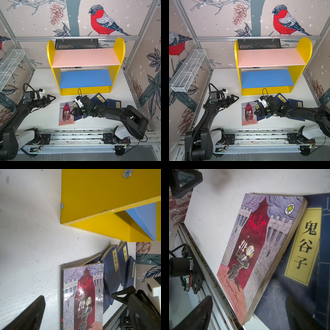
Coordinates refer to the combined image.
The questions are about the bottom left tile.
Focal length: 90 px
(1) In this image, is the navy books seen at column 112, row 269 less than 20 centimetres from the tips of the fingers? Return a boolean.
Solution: false
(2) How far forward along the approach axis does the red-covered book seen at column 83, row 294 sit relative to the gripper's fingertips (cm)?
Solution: 9.7
